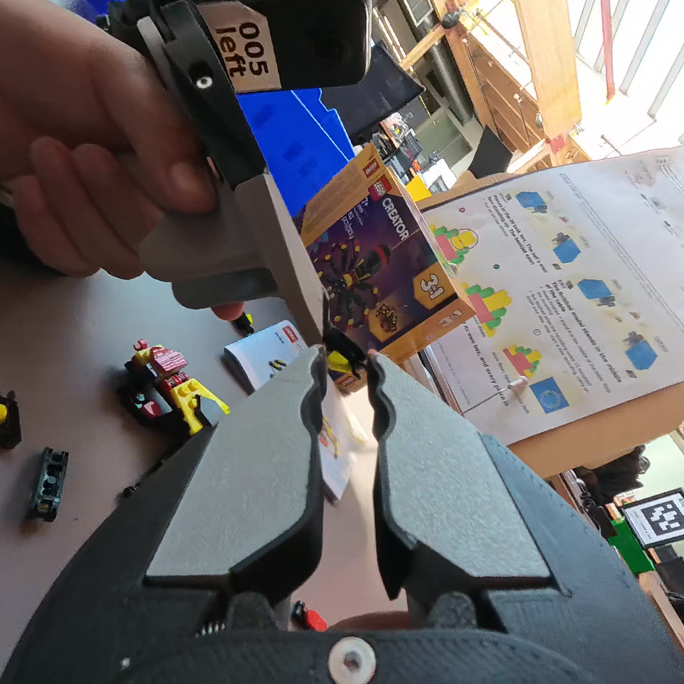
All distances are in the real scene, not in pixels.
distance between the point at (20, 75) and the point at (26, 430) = 13.4 cm
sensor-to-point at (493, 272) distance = 43.2 cm
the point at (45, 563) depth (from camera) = 13.0 cm
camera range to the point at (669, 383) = 34.9 cm
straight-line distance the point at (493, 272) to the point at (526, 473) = 38.6 cm
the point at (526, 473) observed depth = 8.0 cm
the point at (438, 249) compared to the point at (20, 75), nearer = the point at (20, 75)
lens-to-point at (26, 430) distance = 15.2 cm
